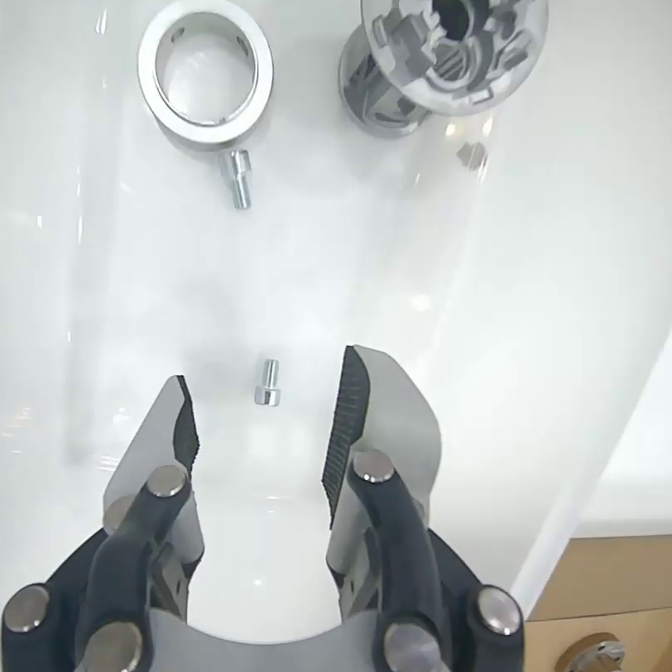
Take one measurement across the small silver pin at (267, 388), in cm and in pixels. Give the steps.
Real span ≈ 2.4 cm
Edge pixels: (266, 405), (271, 359)
Span in the image = √((271 - 266)² + (405 - 359)²) = 46 px
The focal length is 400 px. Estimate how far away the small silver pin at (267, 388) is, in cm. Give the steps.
Depth = focal length · real span / span in the image = 400 · 2.4 / 46 = 20.9 cm
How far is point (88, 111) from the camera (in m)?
0.157
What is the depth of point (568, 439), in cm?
22.9
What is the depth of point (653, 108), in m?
0.179
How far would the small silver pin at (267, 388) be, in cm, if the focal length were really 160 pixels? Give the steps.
Depth = focal length · real span / span in the image = 160 · 2.4 / 46 = 8.3 cm
